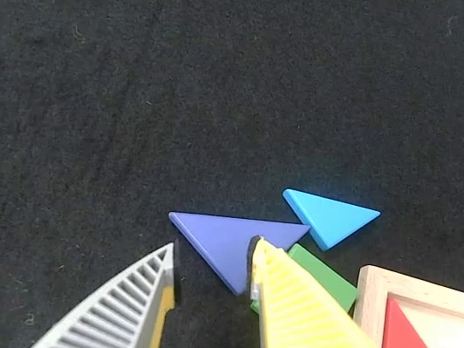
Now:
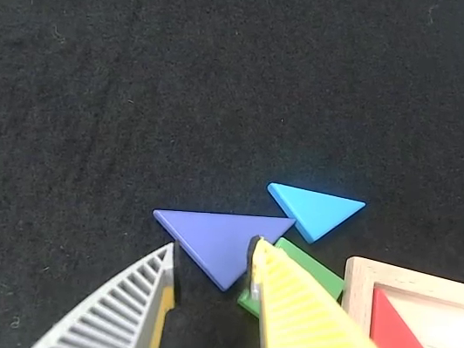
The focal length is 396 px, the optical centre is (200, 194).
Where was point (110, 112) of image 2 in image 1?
[128, 113]
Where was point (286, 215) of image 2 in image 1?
[301, 222]
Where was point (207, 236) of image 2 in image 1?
[222, 240]
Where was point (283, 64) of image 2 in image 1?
[300, 71]
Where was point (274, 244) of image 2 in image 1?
[285, 248]
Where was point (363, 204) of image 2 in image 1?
[378, 213]
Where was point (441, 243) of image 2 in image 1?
[455, 255]
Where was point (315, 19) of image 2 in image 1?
[334, 27]
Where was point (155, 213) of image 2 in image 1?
[171, 215]
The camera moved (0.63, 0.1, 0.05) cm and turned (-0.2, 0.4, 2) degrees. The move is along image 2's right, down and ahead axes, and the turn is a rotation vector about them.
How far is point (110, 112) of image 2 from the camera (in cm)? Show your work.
Match in image 1: (128, 113)
Lens distortion: small
With the camera's turn undone = (128, 113) rotated by (0.2, -0.4, -2) degrees = (122, 114)
Disparity in x = 122 - 110 = 12 px
Pixels from centre = 122 - 200 = -78 px
Depth = (focal length × move right - pixels from centre × move ahead) / disparity = (396 × 0.63 - (-78) × 0.05) / 12 = (249.48 - (-3.9)) / 12 = 253.38 / 12 = 21.1 cm
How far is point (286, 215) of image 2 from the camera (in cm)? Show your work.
Match in image 1: (301, 222)
Lens distortion: small
With the camera's turn undone = (301, 222) rotated by (0.2, -0.4, -2) degrees = (299, 217)
Disparity in x = 299 - 286 = 13 px
Pixels from centre = 299 - 200 = 99 px
Depth = (focal length × move right - pixels from centre × move ahead) / disparity = (396 × 0.63 - 99 × 0.05) / 13 = (249.48 - 4.95) / 13 = 244.53 / 13 = 18.8 cm
